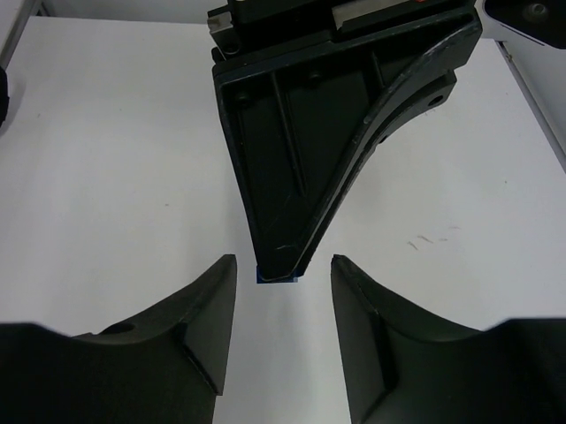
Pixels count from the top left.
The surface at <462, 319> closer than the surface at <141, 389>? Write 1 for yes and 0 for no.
0
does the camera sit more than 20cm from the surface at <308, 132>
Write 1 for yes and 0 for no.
0
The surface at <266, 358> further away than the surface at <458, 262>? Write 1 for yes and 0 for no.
0
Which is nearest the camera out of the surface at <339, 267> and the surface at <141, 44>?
The surface at <339, 267>.
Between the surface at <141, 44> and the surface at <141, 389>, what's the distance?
52.4cm.
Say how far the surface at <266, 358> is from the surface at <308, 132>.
22.5cm.
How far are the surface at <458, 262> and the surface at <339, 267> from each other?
28.2cm.
